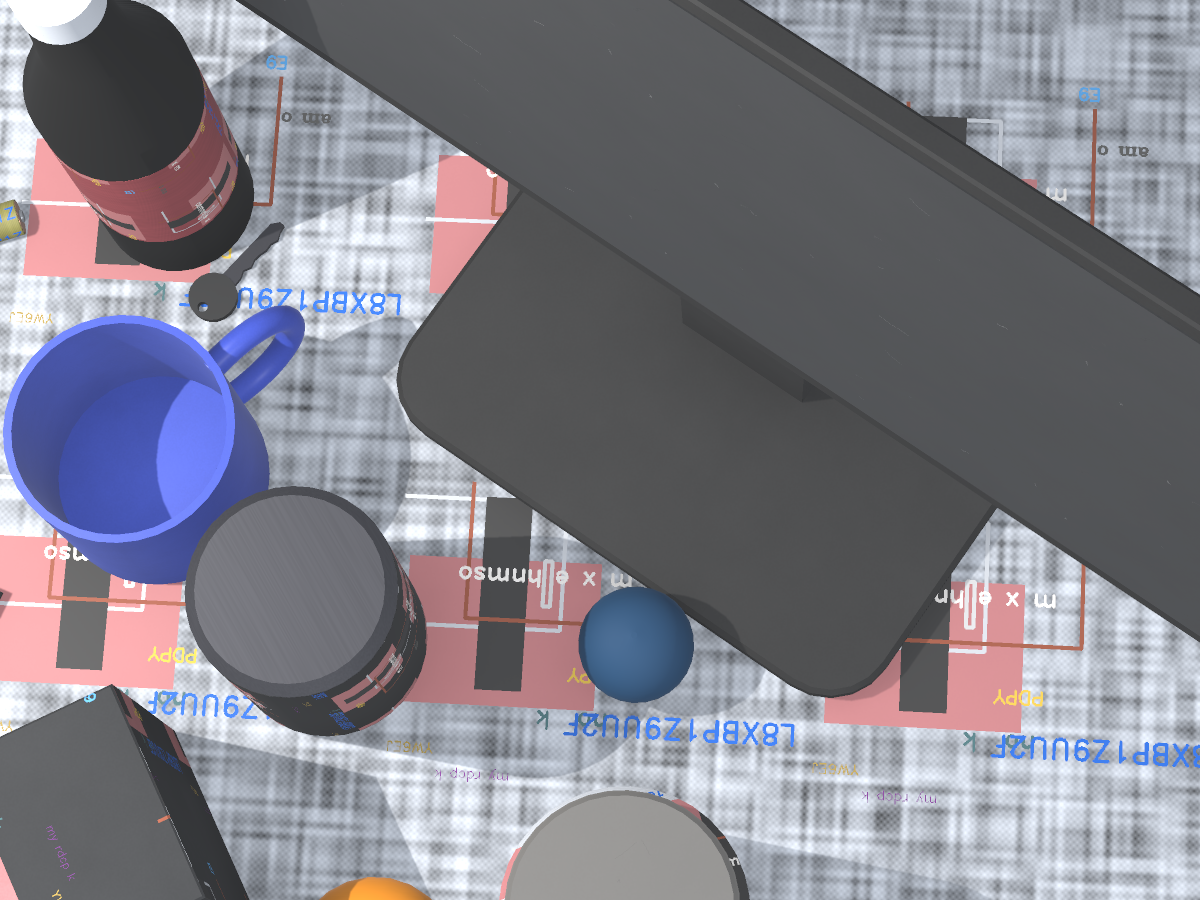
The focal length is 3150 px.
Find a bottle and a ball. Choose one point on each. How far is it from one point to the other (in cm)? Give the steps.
Bottle: pixel (136, 129), depth ≈ 108.1 cm
Ball: pixel (636, 644), depth ≈ 114.2 cm
Offset in the image plane ≈ 24.9 cm
Depth offset = 114.2 - 108.1 = 6.1 cm
Straight-line distance = √(offset in the image plane² + depth offset²) = √(24.9² + 6.1²) = 25.6 cm
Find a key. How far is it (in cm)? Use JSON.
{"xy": [226, 283], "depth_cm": 122.0}
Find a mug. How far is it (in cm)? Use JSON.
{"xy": [142, 435], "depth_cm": 120.8}
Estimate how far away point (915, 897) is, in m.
1.159
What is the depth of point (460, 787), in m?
1.176
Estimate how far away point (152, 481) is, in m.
1.203
